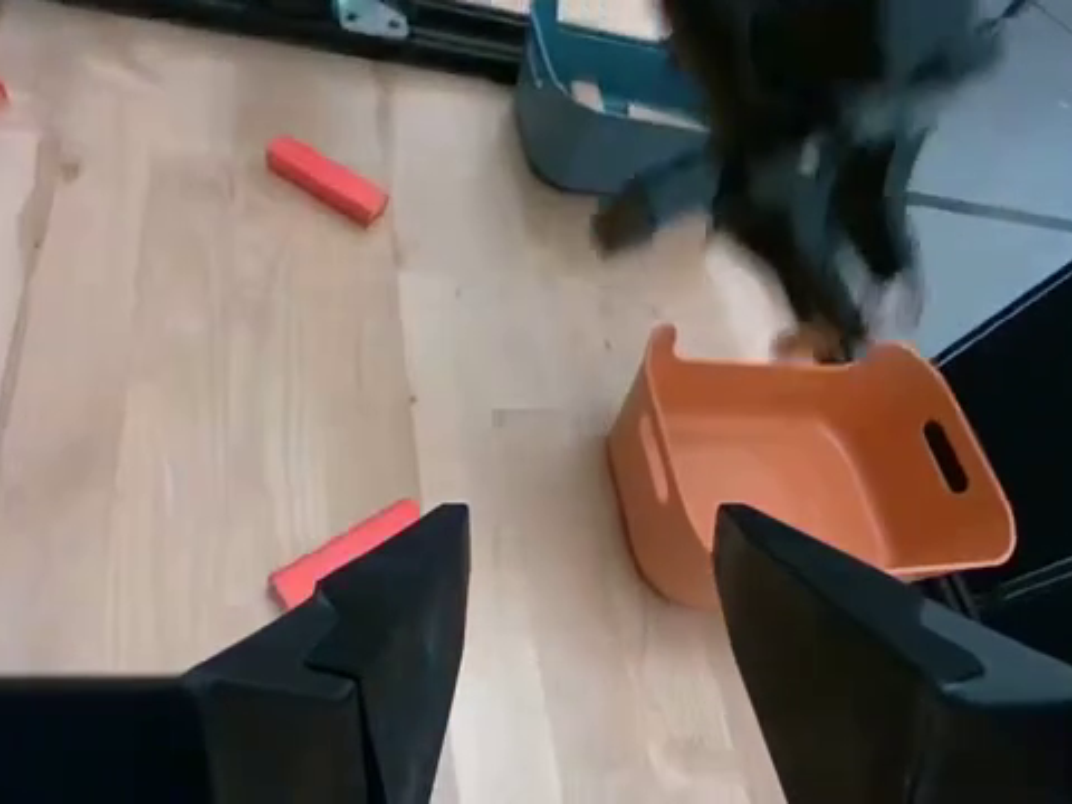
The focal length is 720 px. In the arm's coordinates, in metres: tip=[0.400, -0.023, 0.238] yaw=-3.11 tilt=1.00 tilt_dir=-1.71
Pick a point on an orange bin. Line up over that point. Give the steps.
Orange bin: at (836, 445)
Where the gripper would land: (404, 776)
Error right in the picture ≈ 0.264 m
Error up in the picture ≈ 0.209 m
Picture right, in the arm's axes = (cos(yaw), sin(yaw)) = (cos(-3.11), sin(-3.11)) = (-1.000, -0.032)
Picture up, in the arm's axes = (-sin(yaw), cos(yaw)) = (0.032, -1.000)
Move = error right · picture right + error up · picture up = 0.264 · (-1.000, -0.032) + 0.209 · (0.032, -1.000) = (-0.257, -0.217) m
New position = tip + move = (0.400, -0.023) + (-0.257, -0.217) = (0.143, -0.240) m
Length of the move = √((-0.257)² + (-0.217)²) = 0.336 m
Lined up already (within 0.02 m)? 0.336 ≥ 0.02, so no
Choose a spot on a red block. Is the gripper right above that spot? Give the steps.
Red block: at (340, 188)
Where the gripper would land: (404, 776)
Error right in the picture ≈ -0.078 m
Error up in the picture ≈ 0.318 m
Picture right, in the arm's axes = (cos(yaw), sin(yaw)) = (cos(-3.11), sin(-3.11)) = (-1.000, -0.032)
Picture up, in the arm's axes = (-sin(yaw), cos(yaw)) = (0.032, -1.000)
Move = error right · picture right + error up · picture up = -0.078 · (-1.000, -0.032) + 0.318 · (0.032, -1.000) = (0.088, -0.316) m
New position = tip + move = (0.400, -0.023) + (0.088, -0.316) = (0.488, -0.339) m
Length of the move = √(0.088² + (-0.316)²) = 0.328 m
Lined up (within 0.02 m)? 0.328 ≥ 0.02, so no
